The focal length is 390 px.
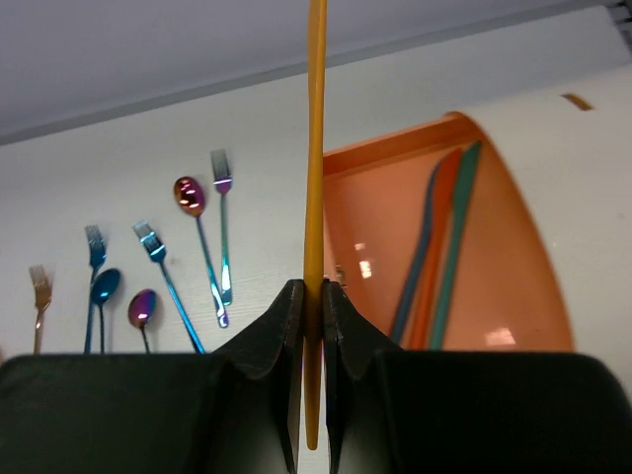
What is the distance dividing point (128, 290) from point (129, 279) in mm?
15

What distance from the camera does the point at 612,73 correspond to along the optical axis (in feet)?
0.76

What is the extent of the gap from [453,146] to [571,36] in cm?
37.4

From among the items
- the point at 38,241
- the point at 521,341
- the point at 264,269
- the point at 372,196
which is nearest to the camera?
the point at 521,341

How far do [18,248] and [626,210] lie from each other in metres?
0.69

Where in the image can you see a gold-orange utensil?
[316,148]

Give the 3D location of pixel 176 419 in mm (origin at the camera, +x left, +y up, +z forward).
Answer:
(12, -16, 34)

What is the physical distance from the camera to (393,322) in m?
0.26

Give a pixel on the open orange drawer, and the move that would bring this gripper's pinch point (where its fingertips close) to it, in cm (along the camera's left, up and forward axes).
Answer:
(528, 281), offset (-13.9, -0.9, 9.9)

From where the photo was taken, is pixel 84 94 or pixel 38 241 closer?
pixel 38 241

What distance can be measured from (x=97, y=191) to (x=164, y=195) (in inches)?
4.41

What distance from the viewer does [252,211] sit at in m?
0.51

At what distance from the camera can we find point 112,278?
502 millimetres

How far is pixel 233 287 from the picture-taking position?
476mm

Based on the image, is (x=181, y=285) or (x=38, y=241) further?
(x=38, y=241)

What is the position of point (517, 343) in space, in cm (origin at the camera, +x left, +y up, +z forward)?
(-12.8, -6.7, 24.0)

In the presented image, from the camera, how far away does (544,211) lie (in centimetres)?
19.0

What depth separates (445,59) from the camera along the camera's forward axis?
528 mm

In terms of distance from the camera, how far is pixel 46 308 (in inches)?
20.29
